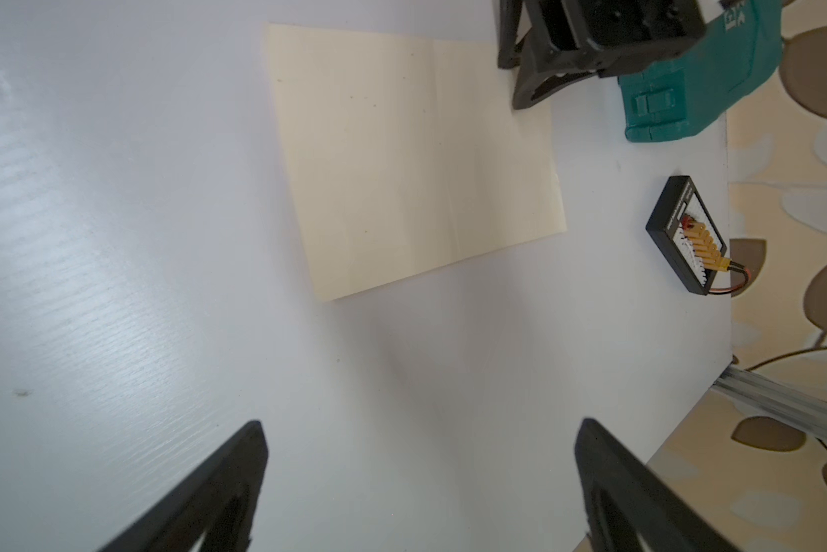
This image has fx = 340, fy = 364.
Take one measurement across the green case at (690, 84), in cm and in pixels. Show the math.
Real size ≈ 17.8 cm
Opposite edges: (626, 125), (780, 28)
Size in pixels = √((780 - 626)² + (125 - 28)²) = 182 px
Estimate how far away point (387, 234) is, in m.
0.23
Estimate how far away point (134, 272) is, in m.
0.17
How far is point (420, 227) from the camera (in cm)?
24.2
